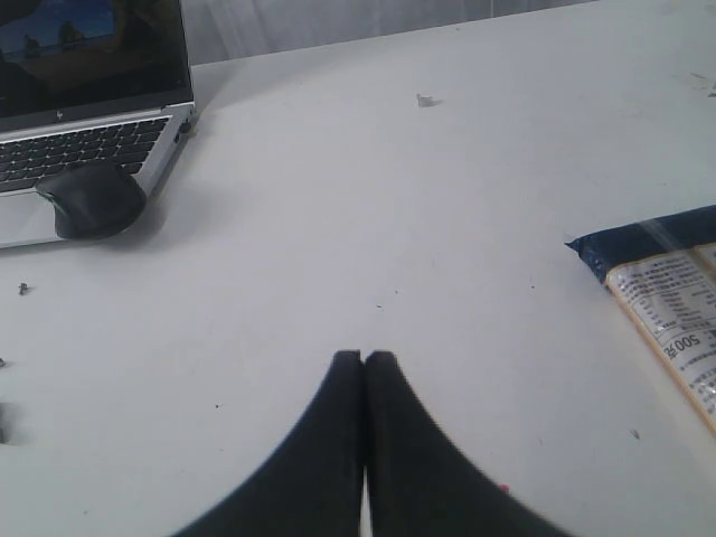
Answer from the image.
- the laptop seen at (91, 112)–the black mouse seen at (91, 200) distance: 23 centimetres
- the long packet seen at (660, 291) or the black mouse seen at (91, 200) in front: the long packet
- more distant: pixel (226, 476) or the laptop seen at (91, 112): the laptop seen at (91, 112)
